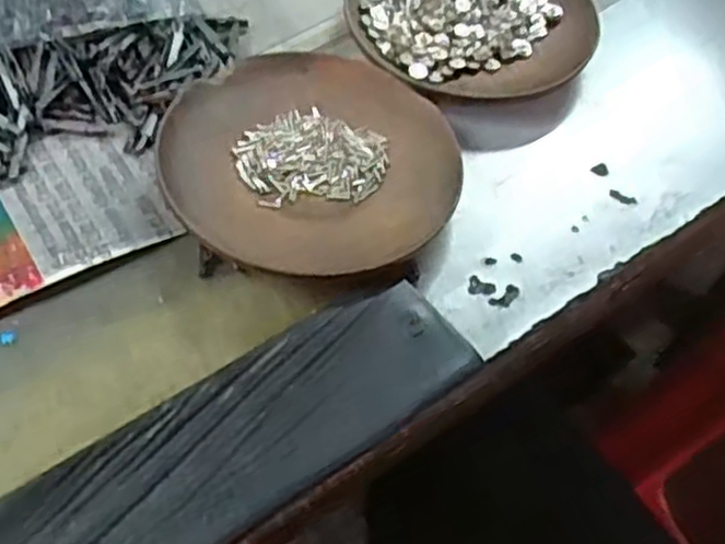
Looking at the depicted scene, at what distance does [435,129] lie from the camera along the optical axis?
336mm

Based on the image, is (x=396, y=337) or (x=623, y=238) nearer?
(x=396, y=337)

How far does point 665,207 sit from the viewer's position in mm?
341

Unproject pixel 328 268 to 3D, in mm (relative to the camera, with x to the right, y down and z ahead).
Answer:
(-12, -1, 293)

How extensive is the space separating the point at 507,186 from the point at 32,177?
19.1 cm

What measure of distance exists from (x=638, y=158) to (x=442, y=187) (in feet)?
0.310

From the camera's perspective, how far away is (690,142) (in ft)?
1.196

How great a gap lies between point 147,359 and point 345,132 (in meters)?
0.121

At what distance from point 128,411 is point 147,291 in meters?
0.046

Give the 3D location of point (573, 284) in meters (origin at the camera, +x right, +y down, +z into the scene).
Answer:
(0.080, 0.004, 0.316)

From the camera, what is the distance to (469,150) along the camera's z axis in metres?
0.353

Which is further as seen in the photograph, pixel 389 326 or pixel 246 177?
pixel 246 177

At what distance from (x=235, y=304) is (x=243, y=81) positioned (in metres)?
0.103

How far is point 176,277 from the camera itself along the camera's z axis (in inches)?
11.99

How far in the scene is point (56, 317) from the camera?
0.953ft

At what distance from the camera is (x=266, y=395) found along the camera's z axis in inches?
10.67

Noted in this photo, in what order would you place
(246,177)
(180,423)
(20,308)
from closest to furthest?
(180,423) < (20,308) < (246,177)

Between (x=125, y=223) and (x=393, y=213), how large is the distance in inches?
4.01

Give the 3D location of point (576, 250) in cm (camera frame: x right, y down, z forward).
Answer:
(8.3, -0.9, 32.5)

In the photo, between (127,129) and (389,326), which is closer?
(389,326)

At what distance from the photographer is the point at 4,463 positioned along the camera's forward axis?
26.3 centimetres

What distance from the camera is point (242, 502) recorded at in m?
0.251

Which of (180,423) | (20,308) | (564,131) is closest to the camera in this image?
(180,423)
